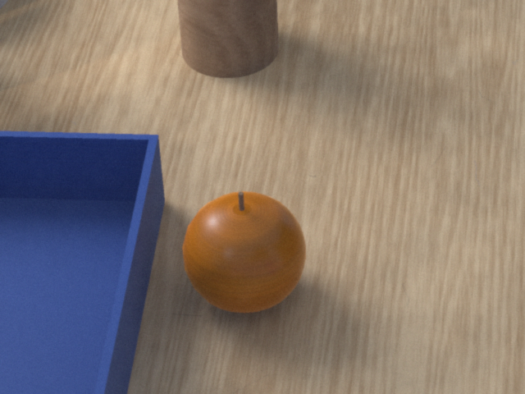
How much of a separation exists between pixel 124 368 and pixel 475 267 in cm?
19.1

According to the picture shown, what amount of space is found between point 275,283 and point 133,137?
0.123m

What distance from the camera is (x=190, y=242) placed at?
2.731 feet

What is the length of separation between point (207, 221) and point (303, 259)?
5.1 cm

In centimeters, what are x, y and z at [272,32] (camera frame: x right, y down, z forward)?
(0.6, -9.6, 100.2)

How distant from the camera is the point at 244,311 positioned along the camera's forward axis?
83.7 centimetres

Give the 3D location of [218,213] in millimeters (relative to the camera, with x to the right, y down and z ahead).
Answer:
(-21, 8, 830)

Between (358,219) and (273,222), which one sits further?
(358,219)

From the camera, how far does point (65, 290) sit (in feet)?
2.847

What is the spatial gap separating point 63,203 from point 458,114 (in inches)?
9.02

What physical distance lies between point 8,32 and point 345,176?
0.248m

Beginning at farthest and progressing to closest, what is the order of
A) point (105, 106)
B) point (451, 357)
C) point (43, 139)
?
point (105, 106) → point (43, 139) → point (451, 357)

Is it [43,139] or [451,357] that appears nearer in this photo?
[451,357]

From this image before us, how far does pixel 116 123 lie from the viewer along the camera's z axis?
975 mm

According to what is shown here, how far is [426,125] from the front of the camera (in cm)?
96.2

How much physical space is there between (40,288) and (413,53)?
28.1 centimetres

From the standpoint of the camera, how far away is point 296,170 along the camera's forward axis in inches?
36.91

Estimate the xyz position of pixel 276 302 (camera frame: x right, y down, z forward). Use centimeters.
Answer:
(0.7, 5.2, 83.9)

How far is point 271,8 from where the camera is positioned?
99.0 cm

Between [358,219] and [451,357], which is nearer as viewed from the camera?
[451,357]

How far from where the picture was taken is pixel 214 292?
828 millimetres

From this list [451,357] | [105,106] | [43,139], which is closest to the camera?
[451,357]

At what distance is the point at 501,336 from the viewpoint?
2.740 feet
